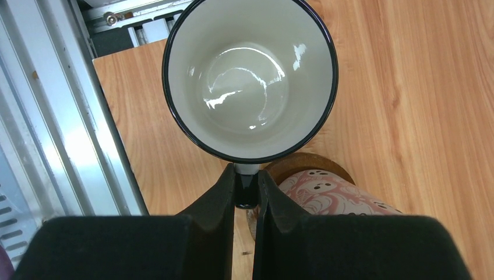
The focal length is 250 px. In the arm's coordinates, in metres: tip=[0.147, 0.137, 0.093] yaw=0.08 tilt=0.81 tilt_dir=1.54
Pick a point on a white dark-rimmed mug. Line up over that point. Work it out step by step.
White dark-rimmed mug: pixel (250, 76)
Going straight down, the gripper lands at: (250, 173)
Gap right in the picture ≈ -0.001 m
Gap up in the picture ≈ 0.058 m
Picture right, in the arm's axes = (cos(yaw), sin(yaw)) = (cos(0.08), sin(0.08)) = (0.997, 0.080)
Picture up, in the arm's axes = (-sin(yaw), cos(yaw)) = (-0.080, 0.997)
Move = gap right × picture right + gap up × picture up = -0.001 × (0.997, 0.080) + 0.058 × (-0.080, 0.997) = (-0.006, 0.058) m
Goal = tip + move = (0.147, 0.137) + (-0.006, 0.058) = (0.141, 0.195) m
Distance to move = √((-0.006)² + 0.058²) = 0.058 m
Lined up to begin with (within 0.02 m)? 0.058 ≥ 0.02, so no
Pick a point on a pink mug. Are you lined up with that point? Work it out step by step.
Pink mug: pixel (335, 197)
Going straight down, the gripper lands at: (250, 173)
Gap right in the picture ≈ 0.052 m
Gap up in the picture ≈ -0.013 m
Picture right, in the arm's axes = (cos(yaw), sin(yaw)) = (cos(0.08), sin(0.08)) = (0.997, 0.080)
Picture up, in the arm's axes = (-sin(yaw), cos(yaw)) = (-0.080, 0.997)
Move = gap right × picture right + gap up × picture up = 0.052 × (0.997, 0.080) + (-0.013) × (-0.080, 0.997) = (0.053, -0.009) m
Goal = tip + move = (0.147, 0.137) + (0.053, -0.009) = (0.200, 0.128) m
Distance to move = √(0.053² + (-0.009)²) = 0.054 m
Lined up (within 0.02 m)? 0.054 ≥ 0.02, so no
